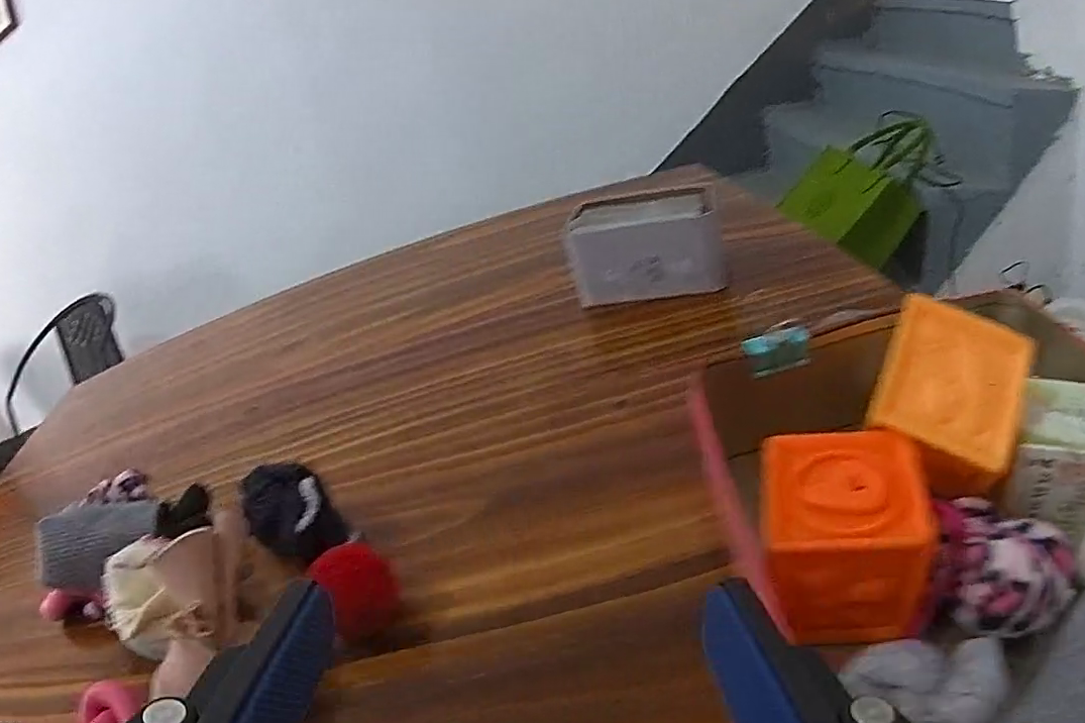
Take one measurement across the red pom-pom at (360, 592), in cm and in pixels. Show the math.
True size ≈ 4.3 cm
Edge pixels: (336, 546), (383, 636)
Apparent size = √((383 − 336)² + (636 − 546)²) = 102 px
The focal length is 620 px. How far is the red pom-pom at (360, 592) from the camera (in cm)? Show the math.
Depth = focal length × true size / apparent size = 620 × 4.3 / 102 = 26.1 cm
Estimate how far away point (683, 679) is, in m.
0.20
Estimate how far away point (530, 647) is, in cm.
22.9
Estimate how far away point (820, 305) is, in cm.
36.6
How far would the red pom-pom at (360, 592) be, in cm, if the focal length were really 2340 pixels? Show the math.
Depth = focal length × true size / apparent size = 2340 × 4.3 / 102 = 98.6 cm
